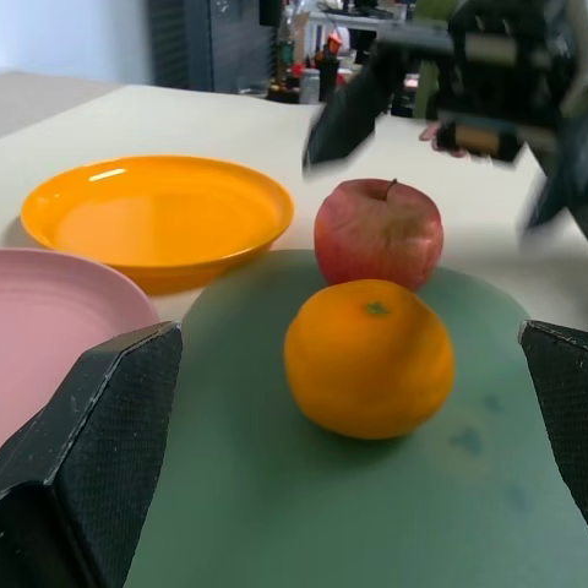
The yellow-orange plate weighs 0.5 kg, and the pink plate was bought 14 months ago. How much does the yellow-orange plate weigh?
0.5 kg
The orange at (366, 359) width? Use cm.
My estimate is 7.1 cm.
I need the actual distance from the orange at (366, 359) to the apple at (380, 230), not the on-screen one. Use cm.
Close to 9.7 cm.
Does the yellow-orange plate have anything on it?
No, the yellow-orange plate is empty.
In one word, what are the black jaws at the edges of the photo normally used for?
Gripping
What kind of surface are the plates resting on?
They are resting on a pale, off-white tabletop.
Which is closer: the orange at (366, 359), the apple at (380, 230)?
The nearer one is the orange.
